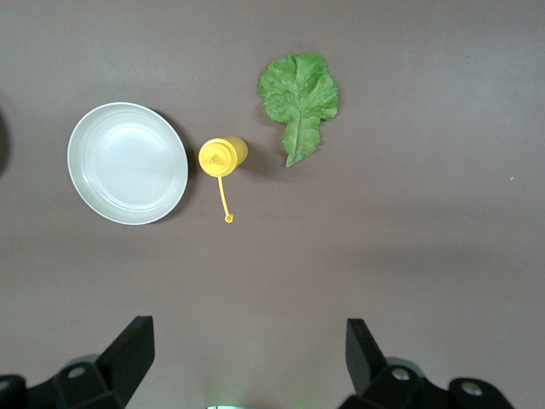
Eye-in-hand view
Input: Which one is the hand closer to, the yellow squeeze bottle or the green lettuce leaf?
Output: The yellow squeeze bottle.
